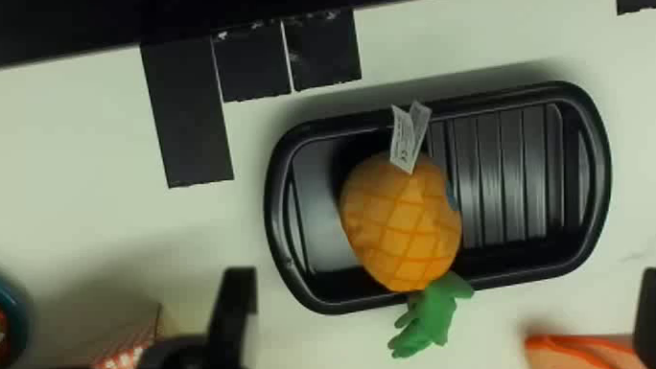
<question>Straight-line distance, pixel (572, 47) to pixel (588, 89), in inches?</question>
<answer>1.4</answer>
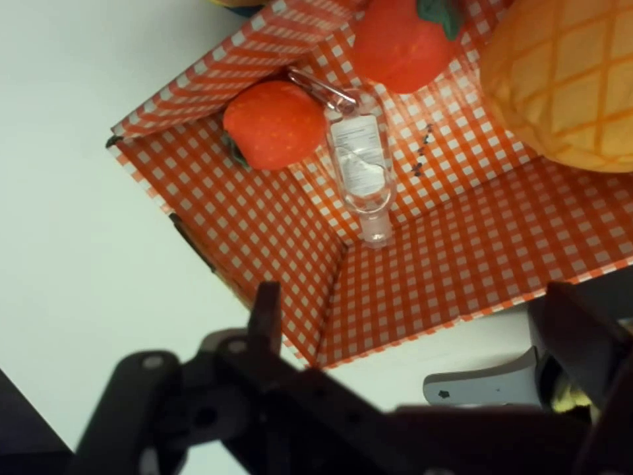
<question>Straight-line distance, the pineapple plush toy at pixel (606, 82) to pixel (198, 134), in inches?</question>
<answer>8.1</answer>
